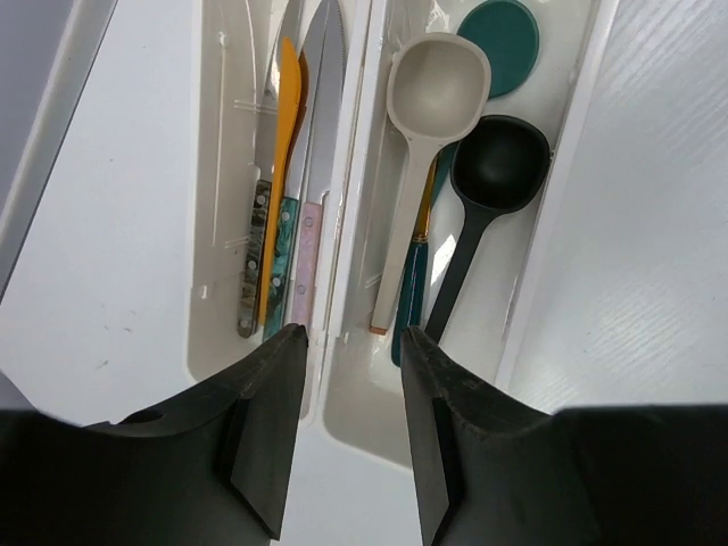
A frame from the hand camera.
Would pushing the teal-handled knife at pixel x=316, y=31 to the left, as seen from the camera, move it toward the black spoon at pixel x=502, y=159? no
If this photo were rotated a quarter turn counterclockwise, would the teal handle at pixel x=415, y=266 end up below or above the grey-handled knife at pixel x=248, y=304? above
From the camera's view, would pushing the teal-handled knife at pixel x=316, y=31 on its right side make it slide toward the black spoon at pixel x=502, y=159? no
